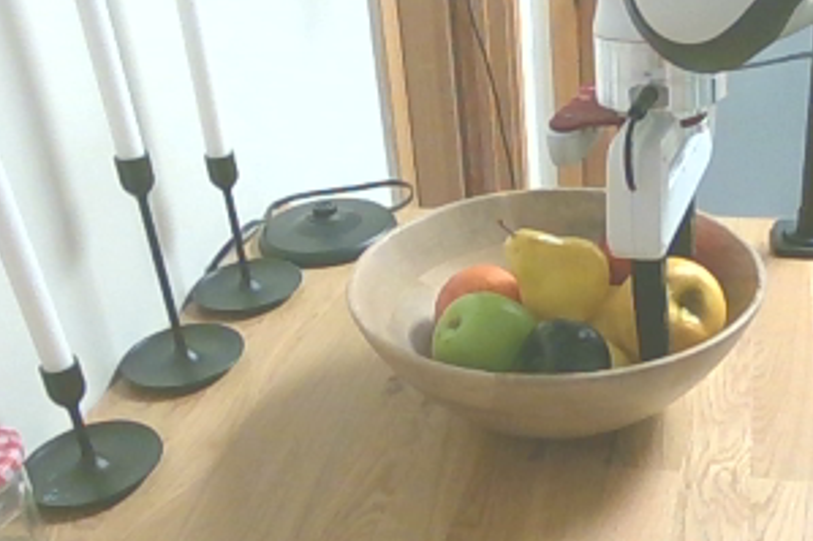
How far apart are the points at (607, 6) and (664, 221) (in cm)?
13.9
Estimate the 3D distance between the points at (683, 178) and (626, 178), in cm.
8.5
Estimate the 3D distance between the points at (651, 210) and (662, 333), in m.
0.12
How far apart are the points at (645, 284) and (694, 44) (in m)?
0.21
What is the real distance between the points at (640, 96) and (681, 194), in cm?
7.8
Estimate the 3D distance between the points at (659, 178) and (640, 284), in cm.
9.8
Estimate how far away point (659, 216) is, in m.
0.65
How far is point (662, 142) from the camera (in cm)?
64.3
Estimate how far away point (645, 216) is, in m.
0.65
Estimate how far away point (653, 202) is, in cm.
64.5
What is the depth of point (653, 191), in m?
0.64
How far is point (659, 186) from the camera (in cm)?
64.3
